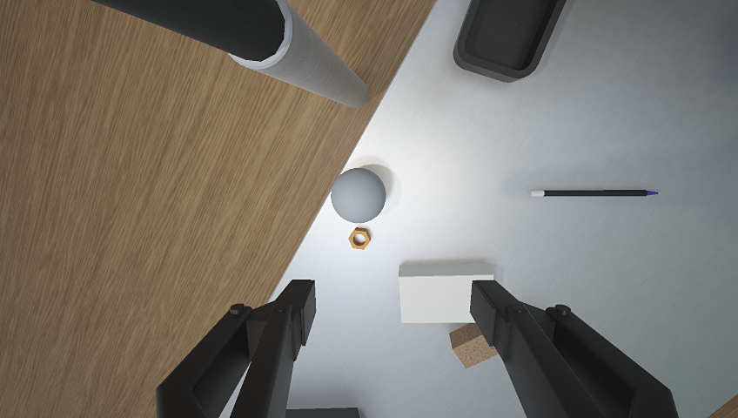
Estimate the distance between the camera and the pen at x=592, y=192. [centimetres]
36.1

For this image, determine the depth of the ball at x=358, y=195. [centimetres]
33.6

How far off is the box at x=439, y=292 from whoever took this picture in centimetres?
38.6

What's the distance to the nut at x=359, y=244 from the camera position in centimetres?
41.4

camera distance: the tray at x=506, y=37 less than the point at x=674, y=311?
Yes

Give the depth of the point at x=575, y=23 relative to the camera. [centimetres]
32.7

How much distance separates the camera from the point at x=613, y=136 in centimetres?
34.9

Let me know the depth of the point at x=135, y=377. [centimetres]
147.5

